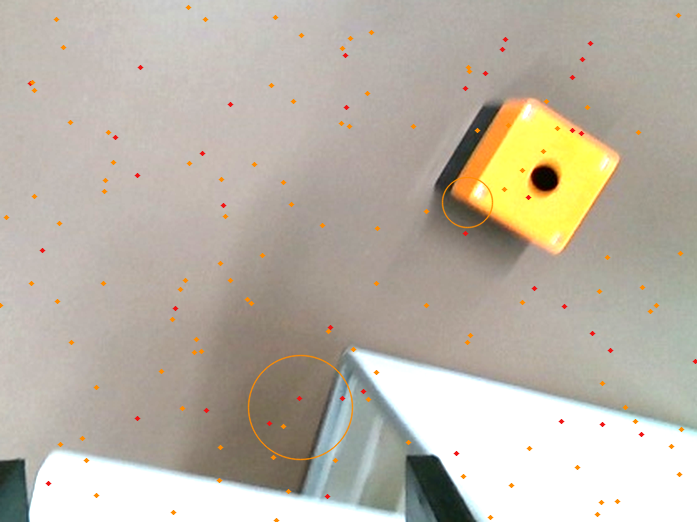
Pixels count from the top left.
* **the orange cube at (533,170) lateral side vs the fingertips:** Right.
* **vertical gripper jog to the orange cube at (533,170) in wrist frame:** 7.1 centimetres up.
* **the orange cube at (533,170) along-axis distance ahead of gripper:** 27.1 centimetres.
